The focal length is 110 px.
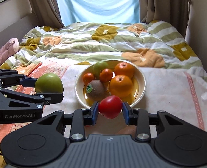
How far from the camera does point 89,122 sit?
0.098m

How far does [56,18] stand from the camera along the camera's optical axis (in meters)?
1.325

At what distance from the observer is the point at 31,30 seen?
3.674ft

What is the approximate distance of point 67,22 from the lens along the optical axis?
1.496m

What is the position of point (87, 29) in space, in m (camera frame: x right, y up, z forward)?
(-0.181, 0.579, 1.088)

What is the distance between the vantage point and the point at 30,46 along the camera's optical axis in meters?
0.989

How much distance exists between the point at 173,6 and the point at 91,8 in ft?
3.505

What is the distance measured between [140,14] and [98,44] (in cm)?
71.8

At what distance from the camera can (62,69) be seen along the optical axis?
0.433m

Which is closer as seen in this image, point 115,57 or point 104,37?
point 115,57

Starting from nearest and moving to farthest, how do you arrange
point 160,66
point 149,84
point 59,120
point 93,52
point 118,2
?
1. point 59,120
2. point 149,84
3. point 160,66
4. point 93,52
5. point 118,2

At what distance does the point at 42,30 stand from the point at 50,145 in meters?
1.578

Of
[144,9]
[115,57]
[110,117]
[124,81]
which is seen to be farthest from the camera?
[144,9]

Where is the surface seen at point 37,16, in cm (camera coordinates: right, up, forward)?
(-104.1, 100.7, 128.3)

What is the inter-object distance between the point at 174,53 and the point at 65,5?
1.566 metres

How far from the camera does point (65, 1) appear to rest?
4.060 feet

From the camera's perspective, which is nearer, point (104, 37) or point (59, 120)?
point (59, 120)

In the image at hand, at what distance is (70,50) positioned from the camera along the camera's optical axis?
879mm

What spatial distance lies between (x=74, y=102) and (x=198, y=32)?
1255 millimetres

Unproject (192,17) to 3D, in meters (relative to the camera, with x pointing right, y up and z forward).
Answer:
(0.975, 0.720, 0.770)

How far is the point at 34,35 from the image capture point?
111.9 cm

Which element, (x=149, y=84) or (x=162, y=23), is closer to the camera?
(x=149, y=84)

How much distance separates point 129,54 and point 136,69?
16.62 inches
